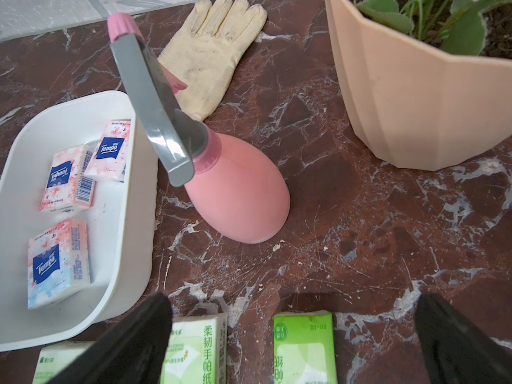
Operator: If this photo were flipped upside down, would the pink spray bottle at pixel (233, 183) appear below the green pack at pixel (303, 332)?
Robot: yes
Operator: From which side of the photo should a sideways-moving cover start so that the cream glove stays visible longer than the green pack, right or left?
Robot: right
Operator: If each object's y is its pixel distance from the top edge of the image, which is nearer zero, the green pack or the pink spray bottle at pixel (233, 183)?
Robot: the pink spray bottle
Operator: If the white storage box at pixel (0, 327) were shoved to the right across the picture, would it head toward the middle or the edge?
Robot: the middle
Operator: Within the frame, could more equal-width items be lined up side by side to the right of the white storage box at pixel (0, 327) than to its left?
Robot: yes
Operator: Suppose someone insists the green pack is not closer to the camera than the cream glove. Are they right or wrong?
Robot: wrong
